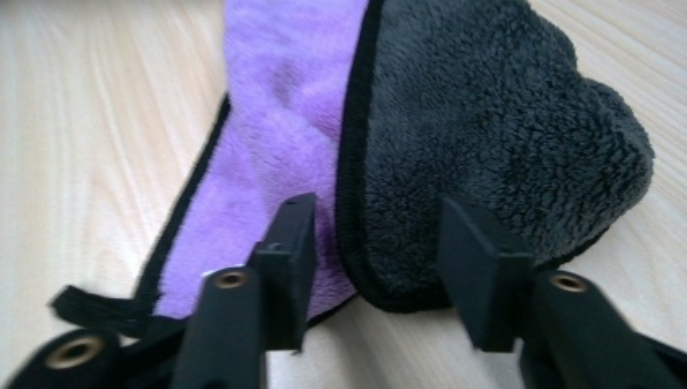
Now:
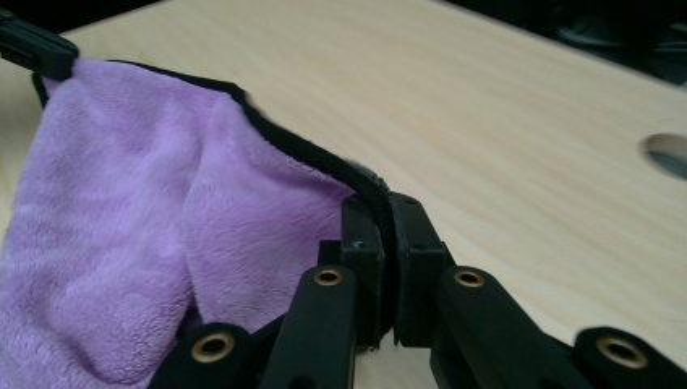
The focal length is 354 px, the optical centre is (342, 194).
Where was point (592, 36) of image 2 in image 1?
out of view
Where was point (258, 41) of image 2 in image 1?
out of view
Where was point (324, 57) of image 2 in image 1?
out of view
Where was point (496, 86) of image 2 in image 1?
out of view
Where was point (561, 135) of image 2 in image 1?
out of view
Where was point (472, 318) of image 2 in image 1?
on the gripper
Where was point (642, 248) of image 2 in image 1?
out of view
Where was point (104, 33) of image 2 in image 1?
out of view
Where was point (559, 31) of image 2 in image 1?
out of view
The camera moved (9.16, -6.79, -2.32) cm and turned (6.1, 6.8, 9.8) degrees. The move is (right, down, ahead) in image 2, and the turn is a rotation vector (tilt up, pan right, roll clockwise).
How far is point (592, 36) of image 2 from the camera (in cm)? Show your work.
In image 1: out of view, so can't triangulate
Depth by eye ≈ 167.7 cm
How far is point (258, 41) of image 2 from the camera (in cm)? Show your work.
In image 1: out of view, so can't triangulate
Depth by eye ≈ 37.2 cm
